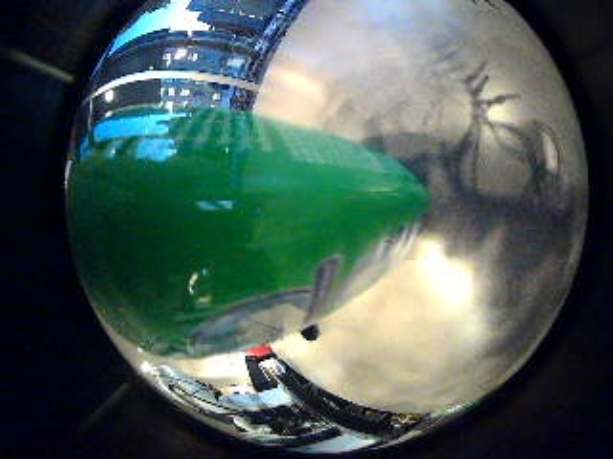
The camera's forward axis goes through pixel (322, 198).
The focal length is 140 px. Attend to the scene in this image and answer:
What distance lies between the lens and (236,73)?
178.2cm

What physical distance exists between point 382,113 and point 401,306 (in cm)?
14.8

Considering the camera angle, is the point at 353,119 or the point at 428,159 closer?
the point at 428,159

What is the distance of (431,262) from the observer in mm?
70

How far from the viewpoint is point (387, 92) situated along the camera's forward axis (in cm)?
9.6

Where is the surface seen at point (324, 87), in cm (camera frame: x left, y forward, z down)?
(0.3, 15.9, -13.3)

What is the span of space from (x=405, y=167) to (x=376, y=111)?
0.175 ft

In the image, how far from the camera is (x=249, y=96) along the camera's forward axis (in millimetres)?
2822

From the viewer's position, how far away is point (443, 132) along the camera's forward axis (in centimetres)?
6.8

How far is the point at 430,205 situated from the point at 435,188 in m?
0.011

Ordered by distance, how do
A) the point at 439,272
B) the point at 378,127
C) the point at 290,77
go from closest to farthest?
1. the point at 439,272
2. the point at 378,127
3. the point at 290,77

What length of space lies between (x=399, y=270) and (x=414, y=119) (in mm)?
104

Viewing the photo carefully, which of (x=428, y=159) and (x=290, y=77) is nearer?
(x=428, y=159)

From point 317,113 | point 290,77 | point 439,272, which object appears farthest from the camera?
point 290,77

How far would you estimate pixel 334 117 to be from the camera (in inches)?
5.62

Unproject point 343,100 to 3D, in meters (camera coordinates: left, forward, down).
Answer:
(-0.017, 0.133, -0.094)

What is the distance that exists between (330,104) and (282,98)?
185mm

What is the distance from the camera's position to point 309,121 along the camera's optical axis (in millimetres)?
180

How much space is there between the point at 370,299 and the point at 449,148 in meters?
0.126

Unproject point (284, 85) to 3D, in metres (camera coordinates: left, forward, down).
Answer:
(0.096, 0.268, -0.237)

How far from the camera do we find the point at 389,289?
0.089 m

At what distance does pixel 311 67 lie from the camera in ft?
0.615
